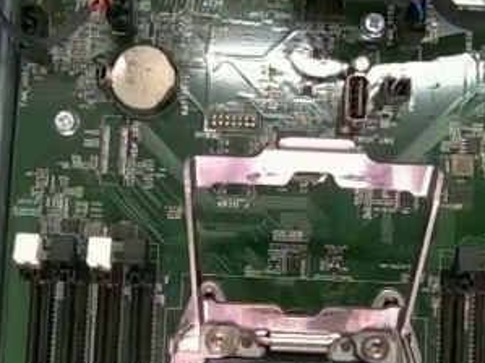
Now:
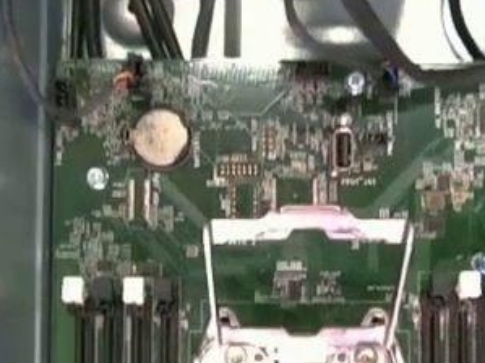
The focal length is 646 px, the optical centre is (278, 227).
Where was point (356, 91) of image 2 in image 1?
[374, 35]
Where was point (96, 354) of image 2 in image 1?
[54, 329]
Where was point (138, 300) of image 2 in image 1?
[105, 264]
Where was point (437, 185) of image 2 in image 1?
[465, 148]
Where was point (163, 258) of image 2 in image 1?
[139, 220]
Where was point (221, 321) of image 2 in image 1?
[203, 295]
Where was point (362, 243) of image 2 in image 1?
[375, 210]
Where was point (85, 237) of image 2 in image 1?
[48, 191]
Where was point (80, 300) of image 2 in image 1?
[35, 262]
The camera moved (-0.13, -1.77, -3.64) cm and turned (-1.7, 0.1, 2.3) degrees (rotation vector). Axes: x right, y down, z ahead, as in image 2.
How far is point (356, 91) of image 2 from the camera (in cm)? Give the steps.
Same point in image 1: (374, 35)
Lens distortion: small
Corrected for the turn = (374, 35) rotated by (1.7, -0.1, -2.3) degrees = (366, 10)
Parallax in y = 10 - 91 = -81 px
Pixels from centre = 10 - 227 = -217 px
Depth = (focal length * move down - pixels from centre * move ahead) / parallax = (646 * (-1.77) - (-217) * (-3.64)) / (-81) = (-1143.42 - 789.88) / (-81) = -1933.3 / (-81) = 23.9 cm
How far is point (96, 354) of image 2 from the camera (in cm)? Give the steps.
Same point in image 1: (54, 329)
Lens distortion: small
Corrected for the turn = (54, 329) rotated by (1.7, -0.1, -2.3) degrees = (58, 318)
Parallax in x = 58 - 96 = -38 px
Pixels from centre = 58 - 278 = -220 px
Depth = (focal length * move right - pixels from centre * move ahead) / parallax = (646 * (-0.13) - (-220) * (-3.64)) / (-38) = (-83.98 - 800.8) / (-38) = -884.78 / (-38) = 23.3 cm
